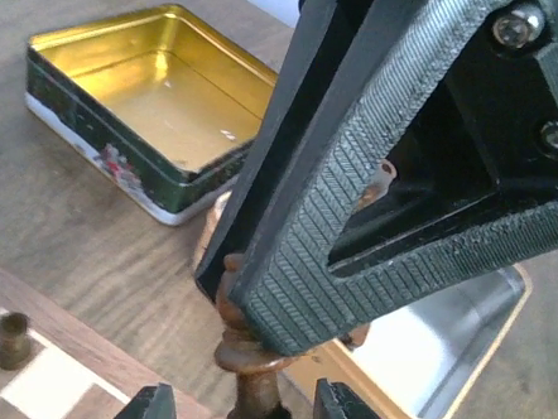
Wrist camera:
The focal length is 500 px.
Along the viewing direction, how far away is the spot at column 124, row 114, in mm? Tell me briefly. Close to 414 mm.
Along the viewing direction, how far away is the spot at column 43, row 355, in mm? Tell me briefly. Close to 235 mm.
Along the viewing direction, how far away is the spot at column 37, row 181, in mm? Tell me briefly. Close to 337 mm.
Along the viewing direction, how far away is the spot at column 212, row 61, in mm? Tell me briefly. Close to 479 mm.
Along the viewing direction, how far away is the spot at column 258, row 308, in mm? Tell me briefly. Close to 76 mm.
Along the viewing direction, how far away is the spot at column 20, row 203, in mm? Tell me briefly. Close to 319 mm.
